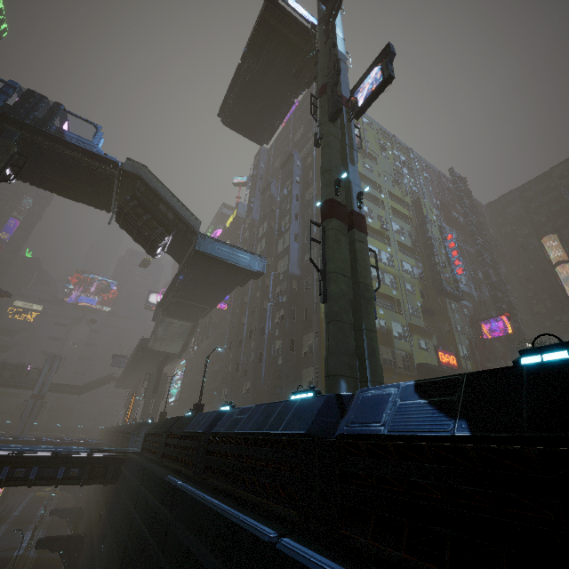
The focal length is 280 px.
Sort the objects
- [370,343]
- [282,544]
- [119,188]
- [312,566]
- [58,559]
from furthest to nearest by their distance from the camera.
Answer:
1. [58,559]
2. [119,188]
3. [370,343]
4. [282,544]
5. [312,566]

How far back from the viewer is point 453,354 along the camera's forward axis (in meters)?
31.6

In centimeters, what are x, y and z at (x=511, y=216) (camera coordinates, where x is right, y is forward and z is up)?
(4608, 5772, 1380)

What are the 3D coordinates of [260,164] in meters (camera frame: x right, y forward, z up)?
(-4.42, 51.41, 21.61)

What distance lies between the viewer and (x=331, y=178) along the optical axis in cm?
1252

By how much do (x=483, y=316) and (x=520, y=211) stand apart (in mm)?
30390

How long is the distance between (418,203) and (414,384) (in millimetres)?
44320

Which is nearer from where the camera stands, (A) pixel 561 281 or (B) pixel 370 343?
(B) pixel 370 343

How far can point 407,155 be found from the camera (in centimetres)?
5122

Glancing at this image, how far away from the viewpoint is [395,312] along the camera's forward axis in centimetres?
3186

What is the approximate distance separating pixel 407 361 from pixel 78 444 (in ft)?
149

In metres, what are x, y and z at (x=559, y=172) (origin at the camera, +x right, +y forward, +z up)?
(51.14, 52.88, 20.90)

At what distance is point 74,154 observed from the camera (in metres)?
19.3

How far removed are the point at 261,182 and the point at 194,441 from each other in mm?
46115

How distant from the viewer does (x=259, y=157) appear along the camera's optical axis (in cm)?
5325

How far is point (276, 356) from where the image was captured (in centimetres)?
2584

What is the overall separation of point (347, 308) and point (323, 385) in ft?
45.2

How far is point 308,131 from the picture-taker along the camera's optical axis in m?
40.2

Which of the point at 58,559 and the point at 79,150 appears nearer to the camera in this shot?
the point at 79,150

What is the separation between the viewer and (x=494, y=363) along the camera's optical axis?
125 feet

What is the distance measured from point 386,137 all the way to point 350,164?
138 feet

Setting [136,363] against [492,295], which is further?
[136,363]

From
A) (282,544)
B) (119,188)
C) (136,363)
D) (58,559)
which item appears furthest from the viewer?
(136,363)
